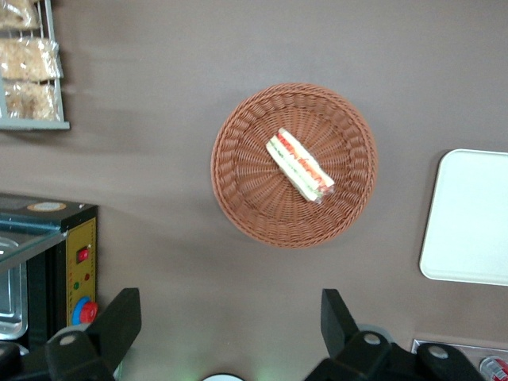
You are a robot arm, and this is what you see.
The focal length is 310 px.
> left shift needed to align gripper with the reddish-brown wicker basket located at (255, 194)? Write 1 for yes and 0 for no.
0
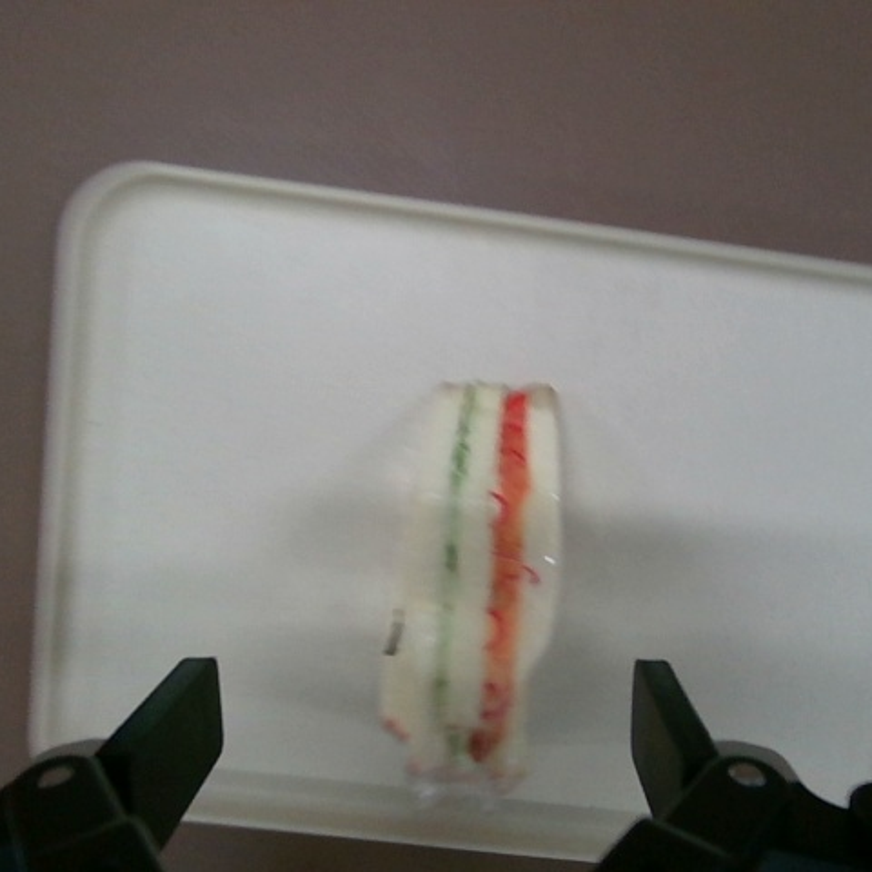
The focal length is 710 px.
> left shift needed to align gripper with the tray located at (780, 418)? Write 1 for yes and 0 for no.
0
